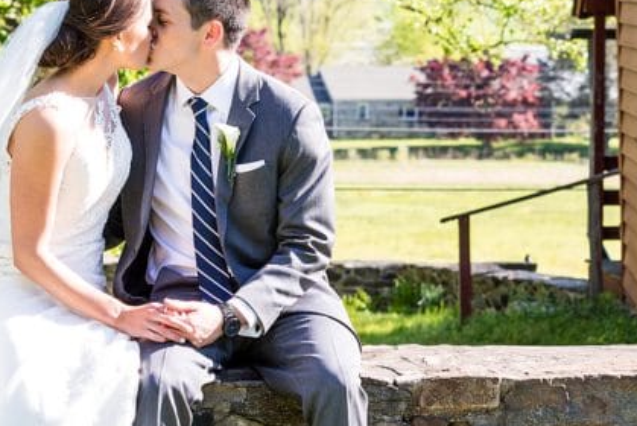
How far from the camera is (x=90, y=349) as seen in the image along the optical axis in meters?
4.12

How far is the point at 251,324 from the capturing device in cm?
428

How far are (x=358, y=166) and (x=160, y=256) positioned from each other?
119 ft

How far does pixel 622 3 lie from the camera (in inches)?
580

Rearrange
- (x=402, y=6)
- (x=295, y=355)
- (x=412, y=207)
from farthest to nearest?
(x=412, y=207) > (x=402, y=6) > (x=295, y=355)

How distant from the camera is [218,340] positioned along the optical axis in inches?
171

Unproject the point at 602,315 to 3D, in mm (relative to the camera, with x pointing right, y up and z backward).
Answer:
(2349, -851, -14400)

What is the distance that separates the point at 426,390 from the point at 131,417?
2.32 feet

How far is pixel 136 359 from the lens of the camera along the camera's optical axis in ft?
13.5

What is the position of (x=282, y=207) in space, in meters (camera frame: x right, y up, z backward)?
(-0.09, 0.01, -4.49)

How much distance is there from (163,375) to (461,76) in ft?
143

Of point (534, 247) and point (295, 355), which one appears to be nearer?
point (295, 355)

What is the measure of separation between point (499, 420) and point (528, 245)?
22.6 meters

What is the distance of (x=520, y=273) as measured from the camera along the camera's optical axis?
1659cm

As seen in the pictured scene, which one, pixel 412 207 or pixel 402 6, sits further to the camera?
pixel 412 207

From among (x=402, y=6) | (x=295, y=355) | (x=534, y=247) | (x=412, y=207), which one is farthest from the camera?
(x=412, y=207)

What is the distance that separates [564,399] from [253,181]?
0.96m

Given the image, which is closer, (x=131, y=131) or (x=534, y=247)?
(x=131, y=131)

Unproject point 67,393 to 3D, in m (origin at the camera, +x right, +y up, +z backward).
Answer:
(-0.56, -0.40, -4.01)

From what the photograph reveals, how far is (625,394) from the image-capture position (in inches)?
167

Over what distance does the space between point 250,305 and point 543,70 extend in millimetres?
47153

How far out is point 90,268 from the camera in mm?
4478

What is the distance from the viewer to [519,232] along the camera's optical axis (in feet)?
95.9
